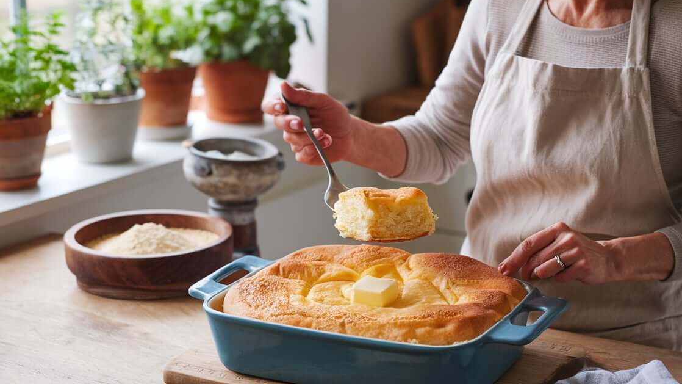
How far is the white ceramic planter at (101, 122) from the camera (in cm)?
206.8
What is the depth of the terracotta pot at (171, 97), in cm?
233.8
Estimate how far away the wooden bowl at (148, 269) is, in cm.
152.4
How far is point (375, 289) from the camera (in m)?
1.20
